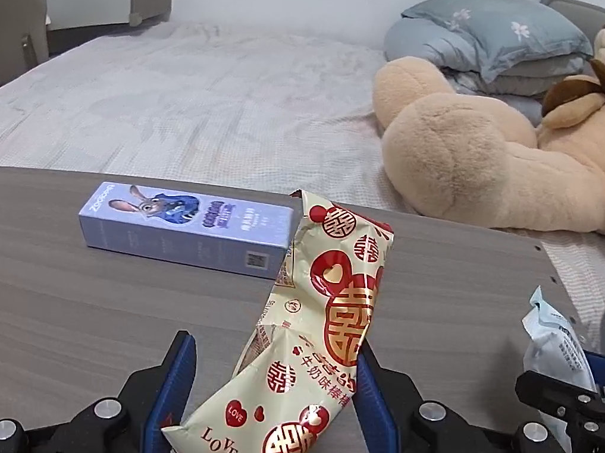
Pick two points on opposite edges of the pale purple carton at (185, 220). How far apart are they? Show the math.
Real size ≈ 5.1 cm
Opposite edges: (179, 262), (190, 193)
Size in the image = √((190 − 179)² + (262 − 193)²) = 70 px
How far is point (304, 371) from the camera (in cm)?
10.1
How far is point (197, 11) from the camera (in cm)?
146.3
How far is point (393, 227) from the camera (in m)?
0.311
